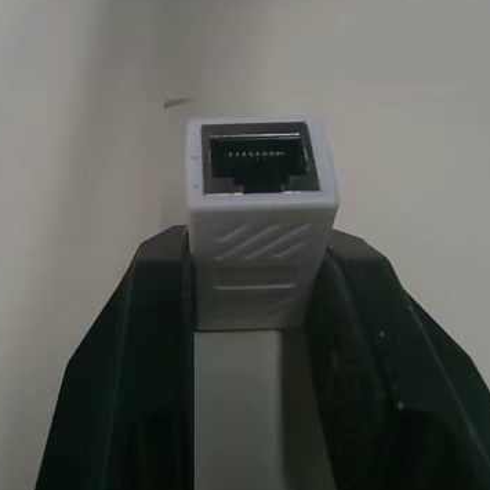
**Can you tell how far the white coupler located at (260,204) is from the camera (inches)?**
2.8 inches

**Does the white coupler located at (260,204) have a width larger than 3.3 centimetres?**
no

